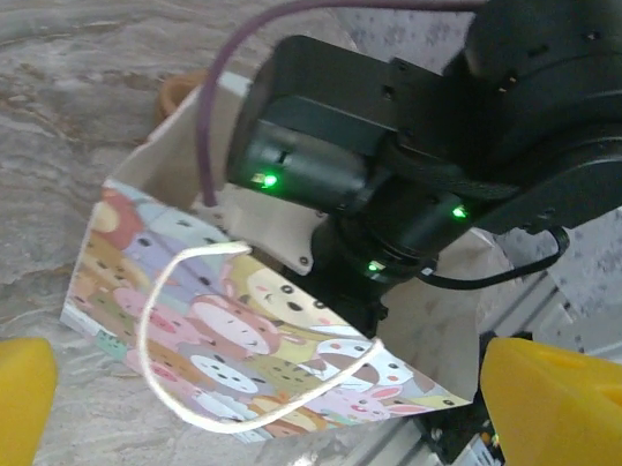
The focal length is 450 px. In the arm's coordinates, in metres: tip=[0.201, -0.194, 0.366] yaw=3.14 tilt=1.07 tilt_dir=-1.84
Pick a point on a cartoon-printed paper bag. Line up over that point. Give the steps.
Cartoon-printed paper bag: at (241, 342)
Spot straight below the gripper: (79, 447)
Offset right in the picture ≈ 0.058 m
Offset up in the picture ≈ 0.046 m
Picture right, in the arm's axes = (cos(yaw), sin(yaw)) = (cos(3.14), sin(3.14)) = (-1.000, 0.002)
Picture up, in the arm's axes = (-sin(yaw), cos(yaw)) = (-0.002, -1.000)
Move = offset right × picture right + offset up × picture up = 0.058 × (-1.000, 0.002) + 0.046 × (-0.002, -1.000) = (-0.058, -0.046) m
New position = tip + move = (0.201, -0.194) + (-0.058, -0.046) = (0.143, -0.240) m
Length of the move = √((-0.058)² + (-0.046)²) = 0.074 m
Lined up before moving (within 0.02 m)? 0.074 ≥ 0.02, so no
